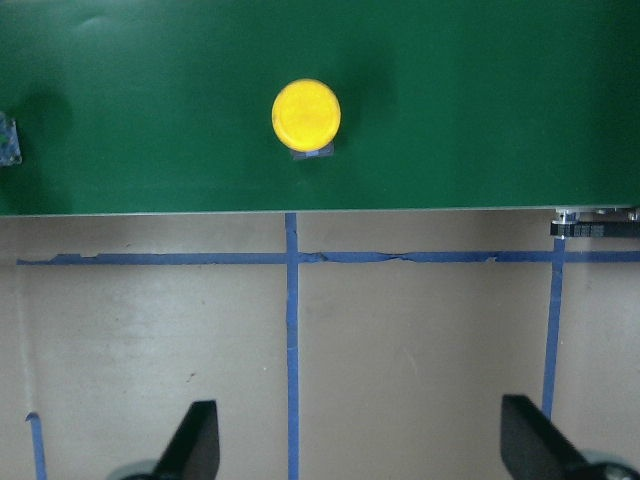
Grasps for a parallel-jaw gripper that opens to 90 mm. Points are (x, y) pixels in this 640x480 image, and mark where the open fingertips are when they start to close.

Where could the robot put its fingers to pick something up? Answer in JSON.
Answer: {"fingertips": [[263, 136], [353, 108]]}

